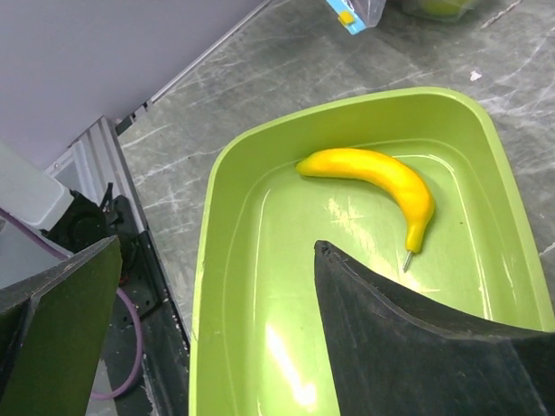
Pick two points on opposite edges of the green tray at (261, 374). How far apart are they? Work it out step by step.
True span ≈ 28.8 cm
Opposite edges: (194, 299), (521, 201)
Span in pixels = √((521 − 194)² + (299 − 201)²) = 341 px
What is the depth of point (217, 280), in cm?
41.4
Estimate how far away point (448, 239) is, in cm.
36.9
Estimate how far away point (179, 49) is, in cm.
68.8
